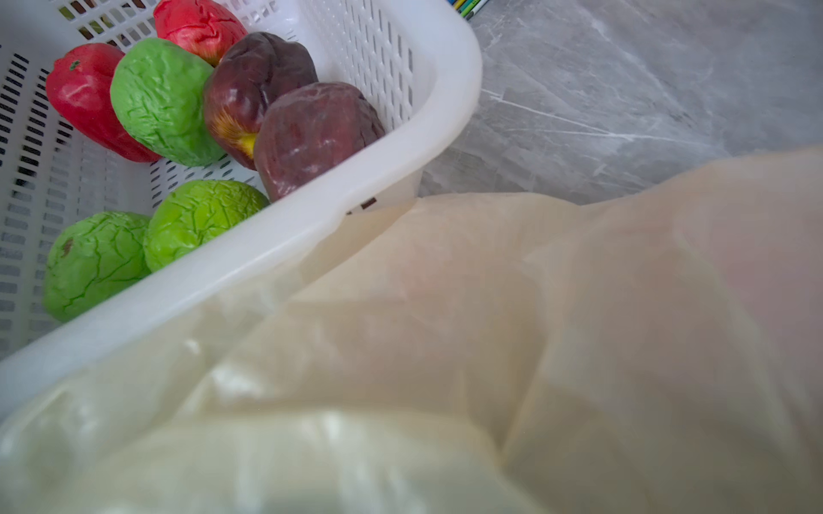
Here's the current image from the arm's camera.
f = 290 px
How far does the arm still need to advance before the fingertips are even with the white perforated basket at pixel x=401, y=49? The white perforated basket is 72 mm ahead.
The pale yellow plastic bag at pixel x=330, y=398, left or right of the fingertips, and how much? Looks like 18 mm left.
Are the gripper and the white perforated basket aligned to within 51 mm? Return a boolean. False
Looking through the wrist camera, do I go up or down to face the pale yellow plastic bag head-on? Up, in its own frame.
